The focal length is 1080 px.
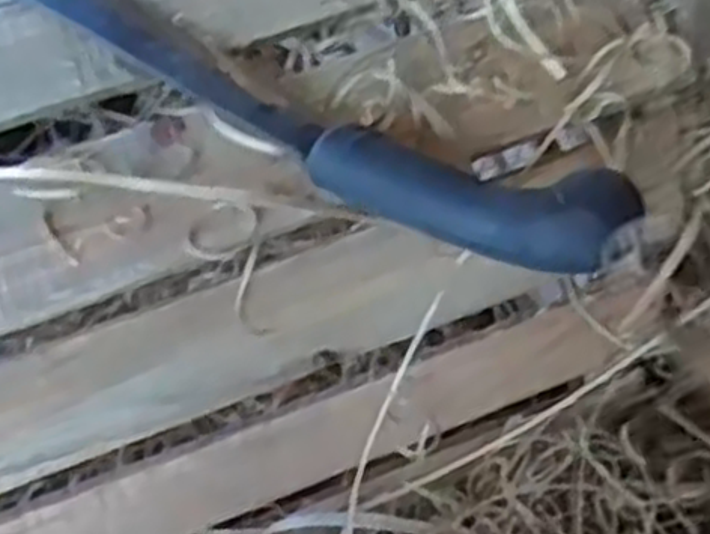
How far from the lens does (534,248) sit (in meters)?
0.439

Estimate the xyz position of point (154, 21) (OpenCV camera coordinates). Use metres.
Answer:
(-0.105, -0.127, 0.569)

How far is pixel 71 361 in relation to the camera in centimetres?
48.4

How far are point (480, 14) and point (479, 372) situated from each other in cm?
20.4

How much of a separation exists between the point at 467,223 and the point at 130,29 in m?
0.227

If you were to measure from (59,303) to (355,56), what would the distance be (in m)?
0.190

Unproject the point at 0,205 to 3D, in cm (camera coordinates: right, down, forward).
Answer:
(-16.5, -2.9, 50.3)

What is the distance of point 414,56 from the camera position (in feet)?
1.753

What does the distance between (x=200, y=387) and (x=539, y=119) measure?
0.207 m

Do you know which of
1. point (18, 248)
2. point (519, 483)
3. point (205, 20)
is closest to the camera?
point (18, 248)

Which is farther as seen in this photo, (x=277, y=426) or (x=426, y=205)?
(x=277, y=426)

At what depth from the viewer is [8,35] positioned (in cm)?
57.6

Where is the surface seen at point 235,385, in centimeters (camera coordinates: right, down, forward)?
(-6.0, 6.0, 54.0)

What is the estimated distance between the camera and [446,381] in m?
0.626

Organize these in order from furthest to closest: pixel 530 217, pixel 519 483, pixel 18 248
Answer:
pixel 519 483 > pixel 18 248 > pixel 530 217

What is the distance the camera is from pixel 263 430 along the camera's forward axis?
585 mm

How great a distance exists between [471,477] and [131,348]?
270 mm

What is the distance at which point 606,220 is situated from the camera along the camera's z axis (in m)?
0.434

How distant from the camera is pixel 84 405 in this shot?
50.6 cm

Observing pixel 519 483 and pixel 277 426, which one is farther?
pixel 519 483

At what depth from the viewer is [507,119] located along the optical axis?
508 millimetres

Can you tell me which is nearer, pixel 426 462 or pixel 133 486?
pixel 133 486

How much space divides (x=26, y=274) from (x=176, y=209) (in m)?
0.073
